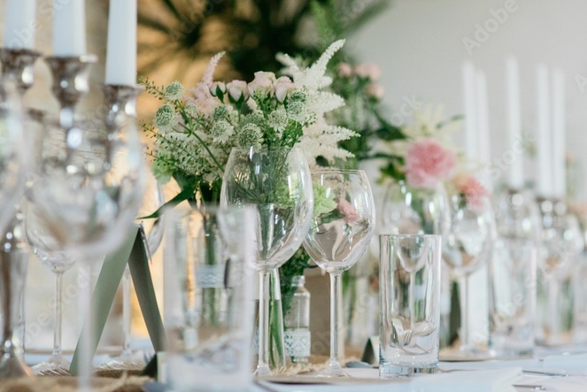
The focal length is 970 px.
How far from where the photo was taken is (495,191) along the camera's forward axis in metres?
3.56

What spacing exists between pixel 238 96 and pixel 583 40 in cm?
272

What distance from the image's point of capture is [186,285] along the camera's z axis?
2.45ft

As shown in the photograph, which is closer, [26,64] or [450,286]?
[26,64]

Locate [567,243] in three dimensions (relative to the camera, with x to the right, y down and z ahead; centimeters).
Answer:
(61, 11, 217)

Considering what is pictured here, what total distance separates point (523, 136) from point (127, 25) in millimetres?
3089

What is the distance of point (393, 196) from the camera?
181 centimetres

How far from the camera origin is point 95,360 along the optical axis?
1.38 metres

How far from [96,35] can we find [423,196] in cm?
262

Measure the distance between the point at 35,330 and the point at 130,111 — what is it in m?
2.97

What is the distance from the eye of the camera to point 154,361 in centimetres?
97

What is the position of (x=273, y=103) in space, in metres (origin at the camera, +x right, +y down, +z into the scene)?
(-0.03, -0.12, 1.30)

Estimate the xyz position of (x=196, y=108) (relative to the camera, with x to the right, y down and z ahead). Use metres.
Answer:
(-0.13, -0.12, 1.30)

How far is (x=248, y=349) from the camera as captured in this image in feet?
2.45

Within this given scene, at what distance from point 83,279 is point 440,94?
340cm

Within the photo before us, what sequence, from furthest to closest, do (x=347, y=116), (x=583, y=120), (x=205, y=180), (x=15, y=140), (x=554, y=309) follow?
(x=583, y=120), (x=554, y=309), (x=347, y=116), (x=205, y=180), (x=15, y=140)

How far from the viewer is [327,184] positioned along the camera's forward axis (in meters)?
1.24

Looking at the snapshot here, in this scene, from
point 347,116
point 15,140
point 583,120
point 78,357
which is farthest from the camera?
point 583,120

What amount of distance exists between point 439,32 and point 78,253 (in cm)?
344

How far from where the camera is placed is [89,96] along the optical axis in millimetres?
4201

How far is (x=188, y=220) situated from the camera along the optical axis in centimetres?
76

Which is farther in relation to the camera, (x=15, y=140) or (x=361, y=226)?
(x=361, y=226)

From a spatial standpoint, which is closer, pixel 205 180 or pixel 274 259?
pixel 274 259
